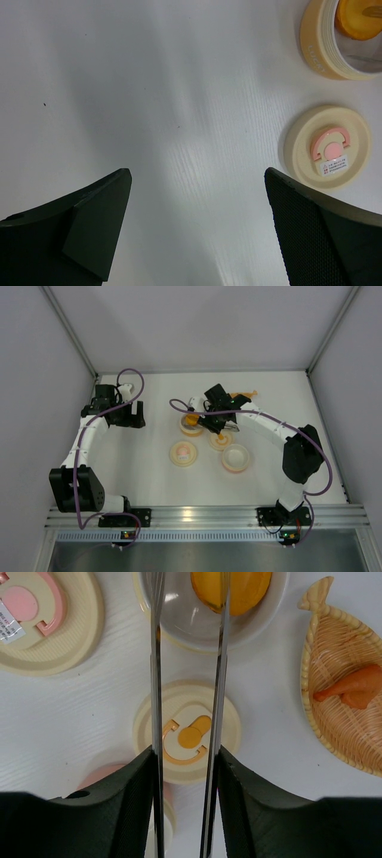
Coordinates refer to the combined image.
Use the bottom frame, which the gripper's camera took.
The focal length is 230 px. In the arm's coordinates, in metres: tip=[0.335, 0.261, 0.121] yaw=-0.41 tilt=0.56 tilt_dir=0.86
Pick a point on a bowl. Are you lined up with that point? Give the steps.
Bowl: pixel (179, 631)
Spot straight below the gripper: (169, 707)
Gap right in the picture ≈ 0.006 m
Gap up in the picture ≈ 0.070 m
Picture right, in the arm's axes = (cos(yaw), sin(yaw)) = (cos(-0.41), sin(-0.41)) = (0.917, -0.399)
Picture up, in the arm's axes = (-sin(yaw), cos(yaw)) = (0.399, 0.917)
Move = gap right × picture right + gap up × picture up = 0.006 × (0.917, -0.399) + 0.070 × (0.399, 0.917) = (0.033, 0.062) m
New position = tip + move = (0.335, 0.261) + (0.033, 0.062) = (0.368, 0.323) m
Distance to move = √(0.033² + 0.062²) = 0.070 m
Lined up (within 0.02 m)? 0.070 ≥ 0.02, so no
